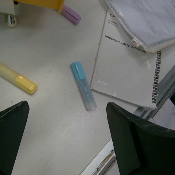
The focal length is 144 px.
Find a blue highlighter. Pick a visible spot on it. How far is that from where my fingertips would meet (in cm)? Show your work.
Where the fingertips would meet: pixel (66, 105), depth ≈ 14.9 cm
Blue highlighter: pixel (83, 85), depth ≈ 32.7 cm
Ahead = object depth - fingertip depth = 32.7 - 14.9 = 17.8 cm
Right of the fingertips ≈ 3.1 cm
Down from the fingertips ≈ -2.4 cm
Total distance = √(ahead² + right² + down²) = √(17.8² + 3.1² + (-2.4)²) = 18.2 cm
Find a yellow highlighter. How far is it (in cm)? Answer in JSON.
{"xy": [10, 74], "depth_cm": 28.4}
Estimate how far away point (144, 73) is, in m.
0.389
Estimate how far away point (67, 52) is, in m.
0.349
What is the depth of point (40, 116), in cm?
29.5
